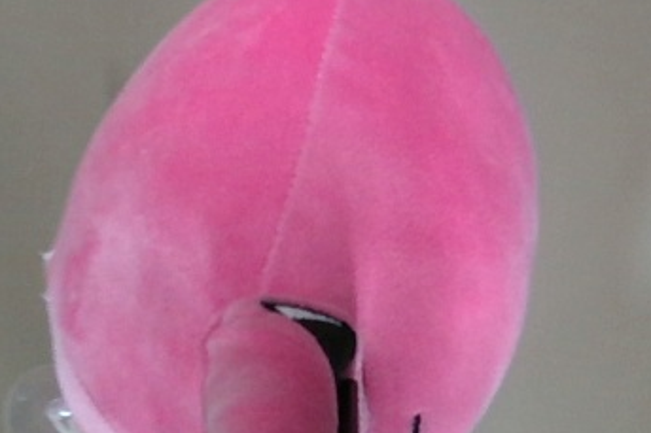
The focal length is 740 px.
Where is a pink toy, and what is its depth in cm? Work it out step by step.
Location: (318, 146)
Edges: (115, 102), (468, 432)
Size in the image = √((468 − 115)² + (432 − 102)²) = 483 px
Actual size ≈ 12.8 cm
Distance = focal length × actual size ÷ size in the image = 740 × 12.8 ÷ 483 = 19.6 cm
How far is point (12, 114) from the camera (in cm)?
55.3
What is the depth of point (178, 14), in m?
0.517
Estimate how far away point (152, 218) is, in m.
0.181
